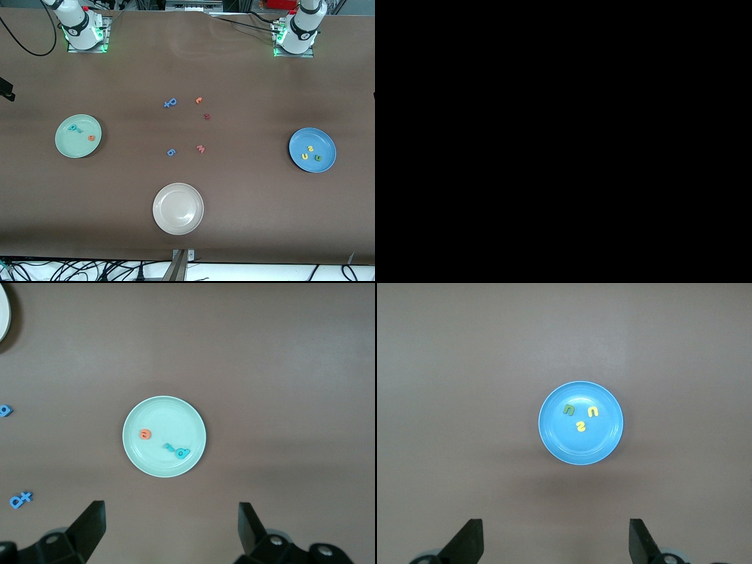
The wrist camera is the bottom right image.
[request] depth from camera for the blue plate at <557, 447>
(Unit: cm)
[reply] 59.9 centimeters
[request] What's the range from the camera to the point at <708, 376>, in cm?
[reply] 56.9 centimeters
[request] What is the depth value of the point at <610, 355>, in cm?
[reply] 57.9 centimeters
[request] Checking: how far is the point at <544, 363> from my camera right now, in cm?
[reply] 59.2 centimeters
